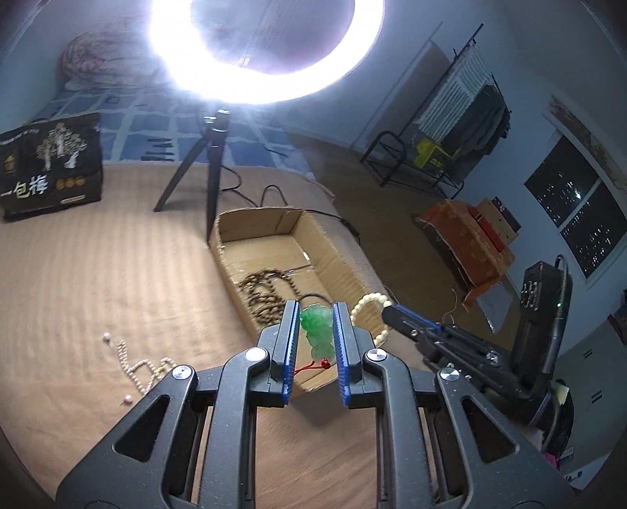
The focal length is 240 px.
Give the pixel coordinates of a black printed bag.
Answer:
(49, 165)

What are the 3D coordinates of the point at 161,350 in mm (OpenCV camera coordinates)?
(-177, 120, 221)

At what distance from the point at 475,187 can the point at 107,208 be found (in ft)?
10.70

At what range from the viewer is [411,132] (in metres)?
1.76

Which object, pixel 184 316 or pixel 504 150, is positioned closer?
pixel 184 316

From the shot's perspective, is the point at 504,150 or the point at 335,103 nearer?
the point at 335,103

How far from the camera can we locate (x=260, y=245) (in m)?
0.39

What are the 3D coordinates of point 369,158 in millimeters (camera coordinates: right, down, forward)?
(510, -817, 2087)

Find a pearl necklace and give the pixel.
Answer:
(143, 370)

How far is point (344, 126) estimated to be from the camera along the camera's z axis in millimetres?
1846

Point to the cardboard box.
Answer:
(341,255)

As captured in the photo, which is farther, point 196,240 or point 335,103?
point 335,103

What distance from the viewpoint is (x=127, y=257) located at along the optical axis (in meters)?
0.26

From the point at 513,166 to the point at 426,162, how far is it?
1.38 meters

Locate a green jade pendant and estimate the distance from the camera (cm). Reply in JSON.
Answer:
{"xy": [318, 330], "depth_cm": 11.3}

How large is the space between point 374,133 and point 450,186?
148.0cm

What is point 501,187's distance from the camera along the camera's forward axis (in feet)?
7.18

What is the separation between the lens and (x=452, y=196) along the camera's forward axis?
2.75 metres

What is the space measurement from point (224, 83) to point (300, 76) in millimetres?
93

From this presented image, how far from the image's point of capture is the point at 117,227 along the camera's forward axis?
279mm

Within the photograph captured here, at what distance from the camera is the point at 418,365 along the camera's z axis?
388 mm
